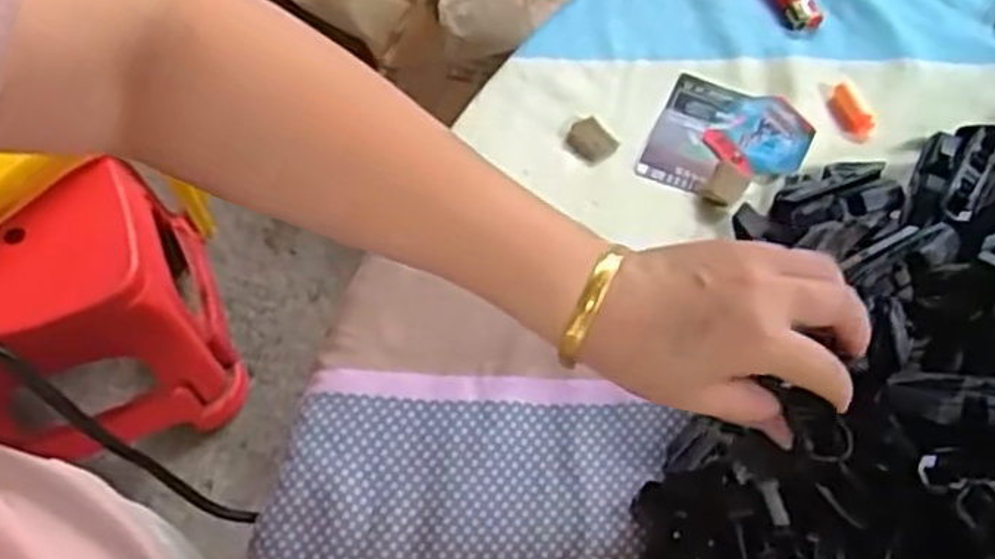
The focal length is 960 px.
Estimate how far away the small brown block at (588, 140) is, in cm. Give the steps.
Endpoints: (572, 123), (607, 159)
True size ≈ 2.9 cm
Apparent size = √((607 - 572)² + (159 - 123)²) = 50 px
Distance from the camera = focal length × true size / apparent size = 960 × 2.9 / 50 = 55.7 cm
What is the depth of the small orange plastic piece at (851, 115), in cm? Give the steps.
Endpoints: (831, 89), (869, 137)
True size ≈ 3.8 cm
Apparent size = √((869 - 831)² + (137 - 89)²) = 61 px
Distance from the camera = focal length × true size / apparent size = 960 × 3.8 / 61 = 59.8 cm
